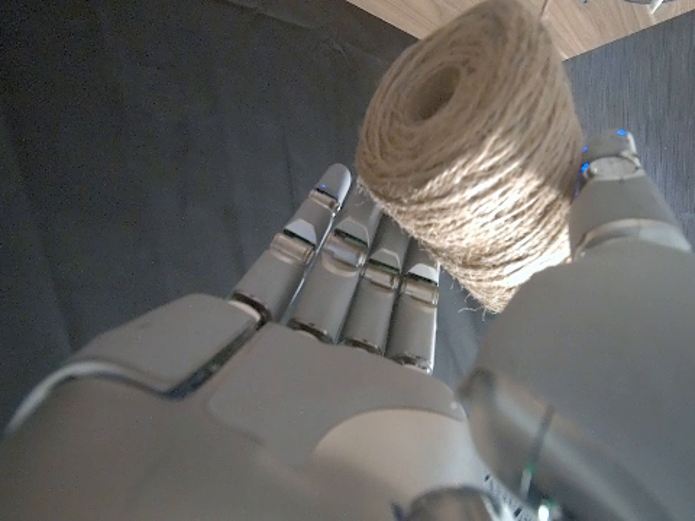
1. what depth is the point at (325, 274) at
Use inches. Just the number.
4.4
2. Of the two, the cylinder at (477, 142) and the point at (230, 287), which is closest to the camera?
cylinder at (477, 142)
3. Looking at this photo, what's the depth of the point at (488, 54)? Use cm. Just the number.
8.1
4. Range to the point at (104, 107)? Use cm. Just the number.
40.3
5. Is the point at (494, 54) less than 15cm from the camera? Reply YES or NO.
YES
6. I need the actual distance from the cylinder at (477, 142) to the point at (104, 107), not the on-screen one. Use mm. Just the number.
464
